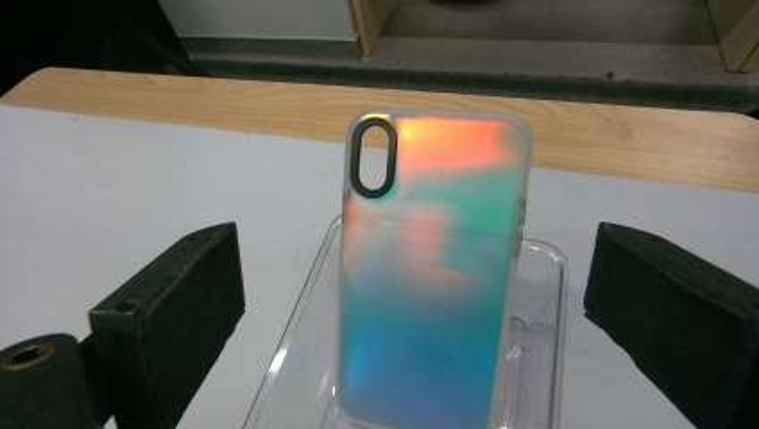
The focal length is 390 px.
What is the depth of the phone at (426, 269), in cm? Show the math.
Actual size ≈ 7.0 cm
Endpoints: (340, 266), (512, 273)
Apparent size = √((512 - 340)² + (273 - 266)²) = 172 px
Distance from the camera = focal length × actual size / apparent size = 390 × 7.0 / 172 = 15.9 cm
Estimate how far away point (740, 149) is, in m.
0.272
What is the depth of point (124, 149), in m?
0.352
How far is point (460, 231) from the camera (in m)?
0.149
